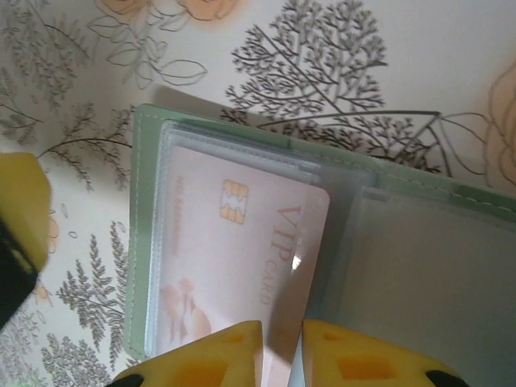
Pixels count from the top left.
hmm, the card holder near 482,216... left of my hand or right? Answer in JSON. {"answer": "right"}
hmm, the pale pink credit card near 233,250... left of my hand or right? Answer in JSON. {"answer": "left"}
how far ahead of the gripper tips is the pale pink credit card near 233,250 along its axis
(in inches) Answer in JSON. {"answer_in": 0.9}
